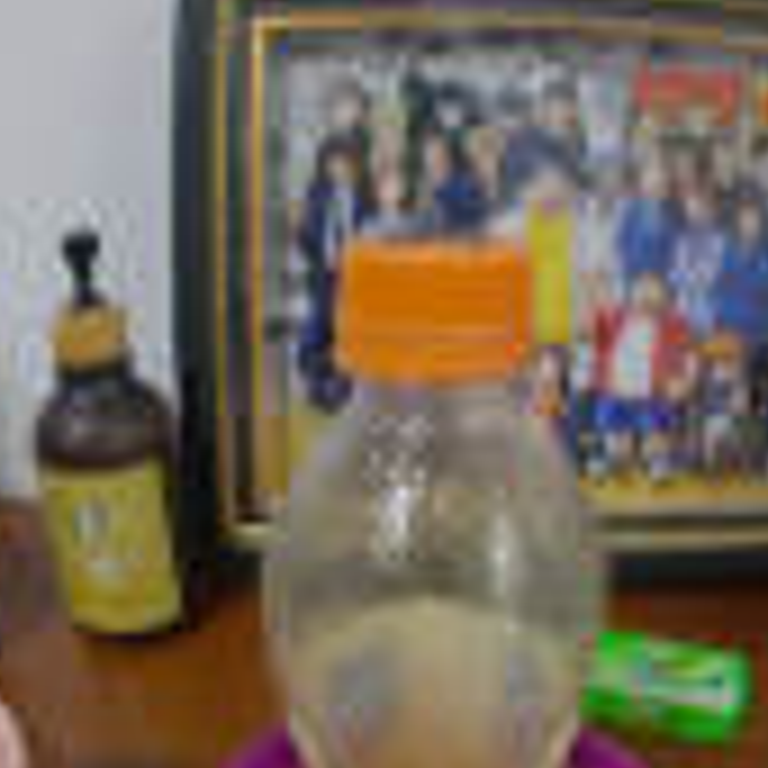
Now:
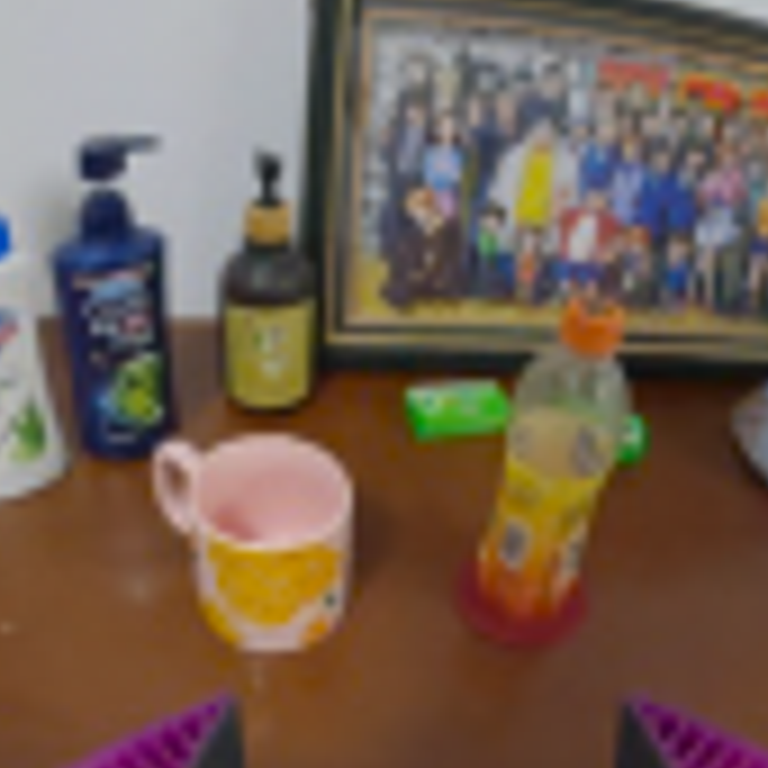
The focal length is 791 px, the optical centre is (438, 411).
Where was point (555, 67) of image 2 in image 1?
[561, 87]
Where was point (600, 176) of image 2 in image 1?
[653, 252]
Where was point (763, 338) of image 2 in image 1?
out of view
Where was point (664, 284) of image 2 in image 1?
out of view
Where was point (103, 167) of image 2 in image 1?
out of view
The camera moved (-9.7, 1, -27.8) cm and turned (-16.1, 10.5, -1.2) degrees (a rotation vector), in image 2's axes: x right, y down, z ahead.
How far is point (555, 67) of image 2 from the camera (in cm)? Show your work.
Match in image 1: (561, 87)
Lens distortion: too large to triangulate
Depth by eye ≈ 61.5 cm
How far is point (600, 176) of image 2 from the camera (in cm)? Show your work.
Match in image 1: (653, 252)
Lens distortion: too large to triangulate
Depth by eye ≈ 66.0 cm
